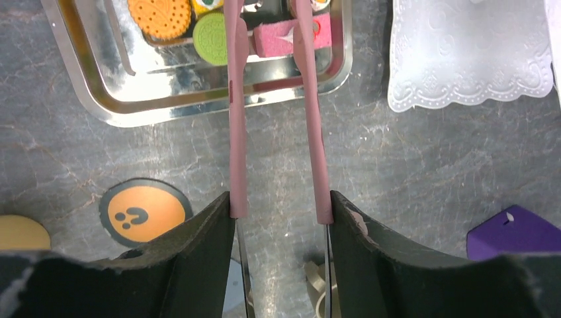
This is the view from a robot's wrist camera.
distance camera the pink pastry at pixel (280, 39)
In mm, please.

246 millimetres

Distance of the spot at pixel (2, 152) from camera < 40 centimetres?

yes

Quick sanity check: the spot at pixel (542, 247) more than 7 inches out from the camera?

yes

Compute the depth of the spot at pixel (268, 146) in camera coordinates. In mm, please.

312 millimetres

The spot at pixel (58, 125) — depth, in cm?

25.2 centimetres

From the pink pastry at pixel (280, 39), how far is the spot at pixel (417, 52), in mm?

172 millimetres

